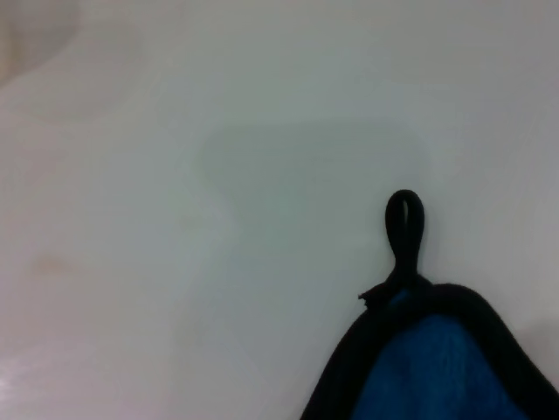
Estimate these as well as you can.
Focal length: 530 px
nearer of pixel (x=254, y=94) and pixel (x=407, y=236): Pixel (x=407, y=236).
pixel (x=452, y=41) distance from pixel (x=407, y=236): 11.2cm.
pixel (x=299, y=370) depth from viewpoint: 20.5cm.
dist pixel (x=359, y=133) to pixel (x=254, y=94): 5.9cm.
